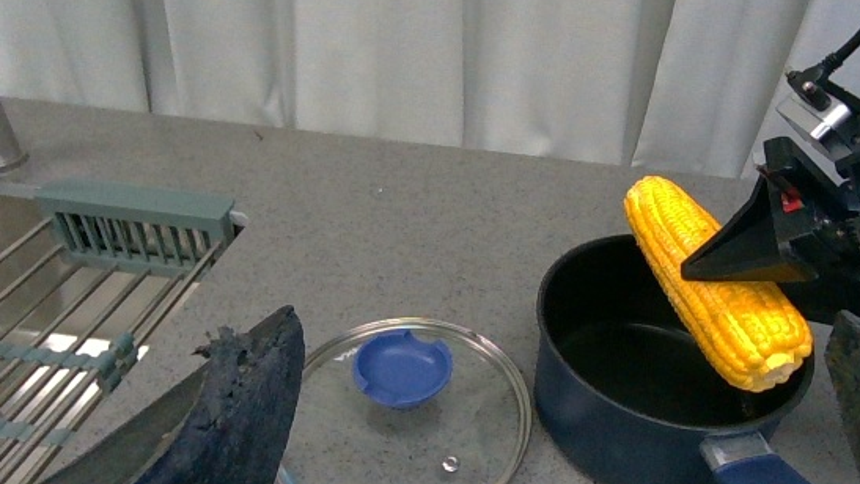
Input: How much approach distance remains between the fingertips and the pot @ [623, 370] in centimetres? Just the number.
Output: 25.9
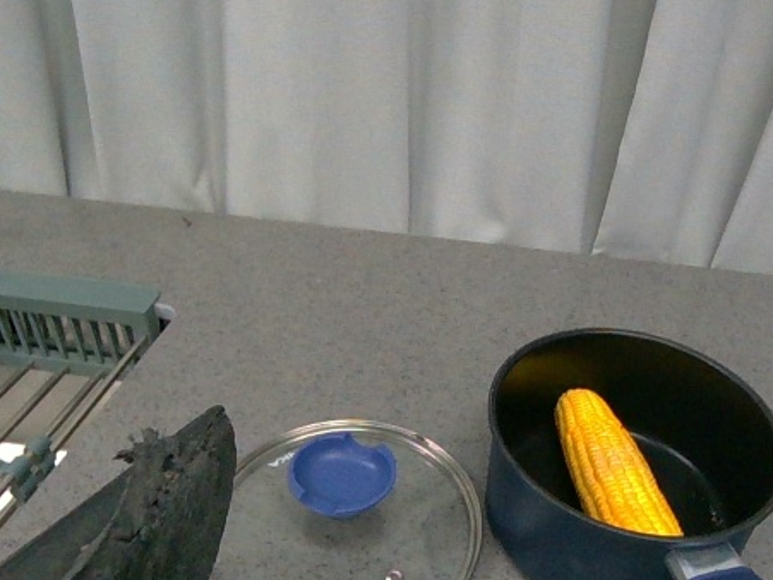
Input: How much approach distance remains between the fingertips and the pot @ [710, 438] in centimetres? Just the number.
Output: 26.5
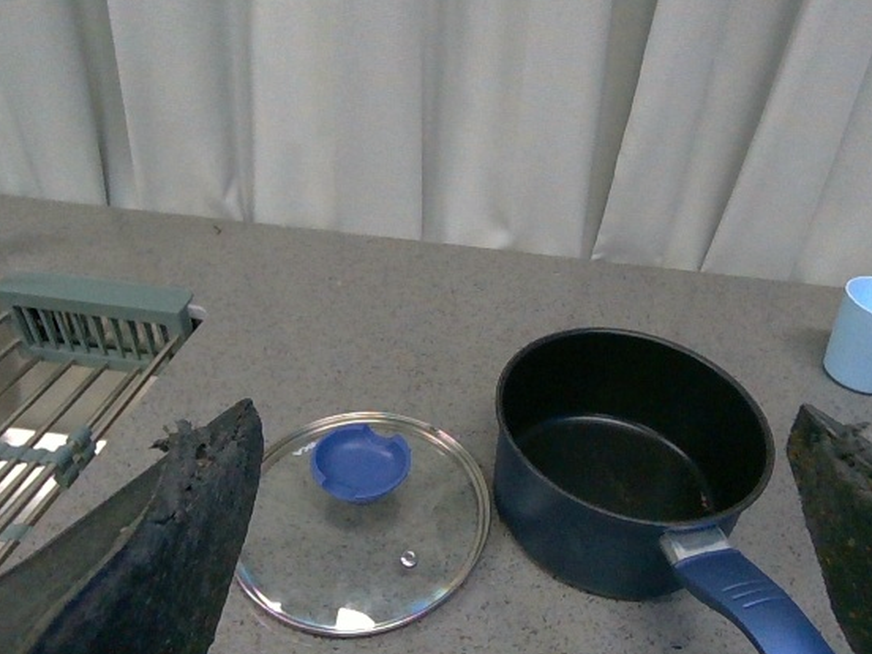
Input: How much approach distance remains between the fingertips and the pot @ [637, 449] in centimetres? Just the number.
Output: 27.3
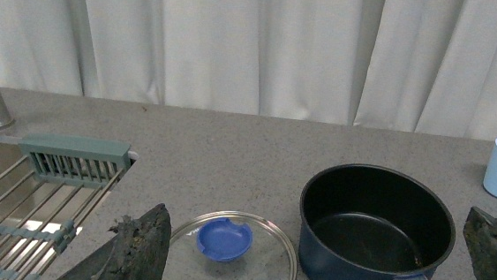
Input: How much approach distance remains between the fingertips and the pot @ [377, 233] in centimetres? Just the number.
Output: 27.0
